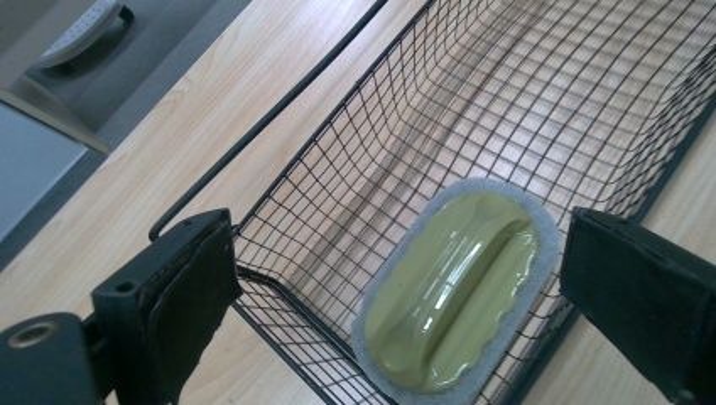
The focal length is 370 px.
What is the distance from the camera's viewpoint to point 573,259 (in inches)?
3.61

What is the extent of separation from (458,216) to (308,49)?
225 millimetres

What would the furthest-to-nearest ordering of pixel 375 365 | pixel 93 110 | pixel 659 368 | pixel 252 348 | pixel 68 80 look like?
pixel 68 80 > pixel 93 110 > pixel 252 348 > pixel 375 365 > pixel 659 368

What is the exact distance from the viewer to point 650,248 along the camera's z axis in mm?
71

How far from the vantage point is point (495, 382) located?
7.94 inches

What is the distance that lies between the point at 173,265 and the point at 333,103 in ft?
0.839

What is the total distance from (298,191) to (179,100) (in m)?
0.182

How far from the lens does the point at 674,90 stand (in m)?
0.228

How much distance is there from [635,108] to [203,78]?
1.190ft

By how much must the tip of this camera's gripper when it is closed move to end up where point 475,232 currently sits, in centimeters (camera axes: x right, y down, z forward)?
(5.2, 0.8, 7.8)

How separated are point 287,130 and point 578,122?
21.5cm

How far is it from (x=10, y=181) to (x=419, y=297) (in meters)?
1.419

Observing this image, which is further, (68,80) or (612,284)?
(68,80)

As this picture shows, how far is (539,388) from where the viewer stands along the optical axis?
0.639ft

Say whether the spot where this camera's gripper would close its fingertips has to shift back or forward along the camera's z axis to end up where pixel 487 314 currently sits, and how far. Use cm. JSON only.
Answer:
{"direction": "forward", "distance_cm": 7.0}

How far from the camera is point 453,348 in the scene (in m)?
0.180

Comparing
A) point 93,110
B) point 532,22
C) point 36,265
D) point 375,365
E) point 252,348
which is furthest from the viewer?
point 93,110

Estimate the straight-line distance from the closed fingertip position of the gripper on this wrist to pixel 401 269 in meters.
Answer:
0.095

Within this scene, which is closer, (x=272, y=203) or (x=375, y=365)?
(x=375, y=365)

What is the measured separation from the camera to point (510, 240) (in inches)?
7.56

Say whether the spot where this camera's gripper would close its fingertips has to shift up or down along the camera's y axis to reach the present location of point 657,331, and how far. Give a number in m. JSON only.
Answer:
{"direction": "down", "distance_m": 0.017}

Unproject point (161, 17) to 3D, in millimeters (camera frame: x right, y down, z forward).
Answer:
(-829, -780, 1530)

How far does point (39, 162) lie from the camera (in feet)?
3.709

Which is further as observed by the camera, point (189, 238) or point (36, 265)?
point (36, 265)

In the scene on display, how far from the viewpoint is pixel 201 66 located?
1.220ft

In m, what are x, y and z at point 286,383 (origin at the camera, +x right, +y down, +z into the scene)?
(-0.046, 0.116, 0.234)

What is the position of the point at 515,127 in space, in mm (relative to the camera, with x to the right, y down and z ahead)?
(107, -51, 248)
